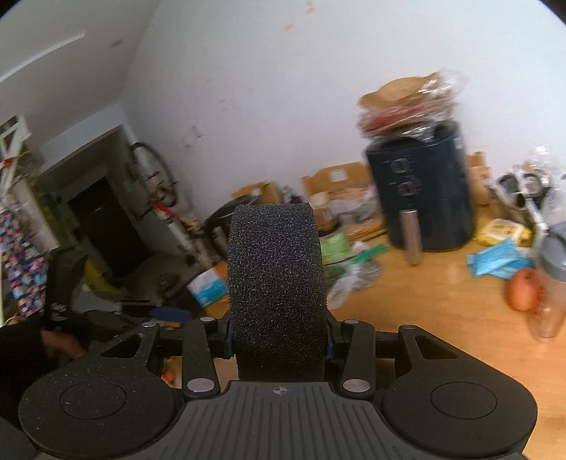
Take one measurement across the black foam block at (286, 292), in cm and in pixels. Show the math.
True size ≈ 3.9 cm
Endpoints: (229, 295), (325, 291)
Apparent size = sqrt((325 - 229)^2 + (295 - 291)^2) = 96 px
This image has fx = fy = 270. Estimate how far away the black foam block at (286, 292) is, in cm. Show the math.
Depth = focal length * true size / apparent size = 270 * 3.9 / 96 = 11.0 cm
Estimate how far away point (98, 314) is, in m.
0.220
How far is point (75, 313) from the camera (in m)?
0.198
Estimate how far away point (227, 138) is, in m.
1.412
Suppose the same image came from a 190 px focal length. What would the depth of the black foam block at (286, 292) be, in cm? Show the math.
Depth = focal length * true size / apparent size = 190 * 3.9 / 96 = 7.7 cm
